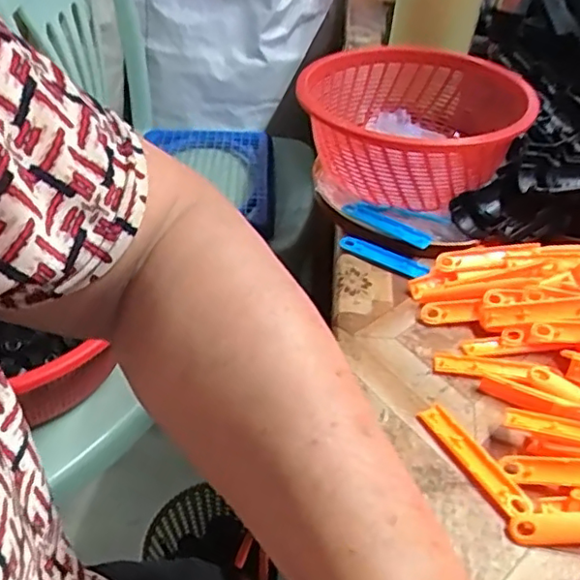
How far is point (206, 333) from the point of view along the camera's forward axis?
9.51 inches

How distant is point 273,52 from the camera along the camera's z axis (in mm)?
1131

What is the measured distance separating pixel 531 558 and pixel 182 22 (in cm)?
110.5

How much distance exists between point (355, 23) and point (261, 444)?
0.760 m

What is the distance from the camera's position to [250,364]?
0.744 ft

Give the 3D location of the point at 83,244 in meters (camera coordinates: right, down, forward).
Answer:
(-0.081, -0.018, 0.241)

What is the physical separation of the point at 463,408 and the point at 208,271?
18.3 centimetres

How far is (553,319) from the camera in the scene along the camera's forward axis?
38.0 centimetres

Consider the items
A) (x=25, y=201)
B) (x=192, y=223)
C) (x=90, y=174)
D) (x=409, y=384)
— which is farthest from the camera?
(x=409, y=384)

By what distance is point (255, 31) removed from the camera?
1.087 metres

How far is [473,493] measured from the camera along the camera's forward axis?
30.9 centimetres

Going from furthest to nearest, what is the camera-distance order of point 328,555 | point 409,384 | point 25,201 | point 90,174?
point 409,384
point 90,174
point 25,201
point 328,555

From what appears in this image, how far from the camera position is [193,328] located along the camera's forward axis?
0.805ft

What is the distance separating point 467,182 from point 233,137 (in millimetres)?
746

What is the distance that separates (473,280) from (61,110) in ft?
0.911

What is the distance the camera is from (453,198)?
459 mm

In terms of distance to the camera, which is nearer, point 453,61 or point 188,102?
point 453,61

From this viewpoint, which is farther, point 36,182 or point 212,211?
point 212,211

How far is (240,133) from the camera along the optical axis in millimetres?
1124

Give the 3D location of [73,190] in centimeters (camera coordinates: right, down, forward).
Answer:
(-8.2, -3.8, 23.2)

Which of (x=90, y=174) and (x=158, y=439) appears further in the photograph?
(x=158, y=439)

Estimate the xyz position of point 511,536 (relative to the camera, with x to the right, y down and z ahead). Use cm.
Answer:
(10.7, 11.9, 29.1)

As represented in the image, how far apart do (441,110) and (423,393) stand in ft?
1.005
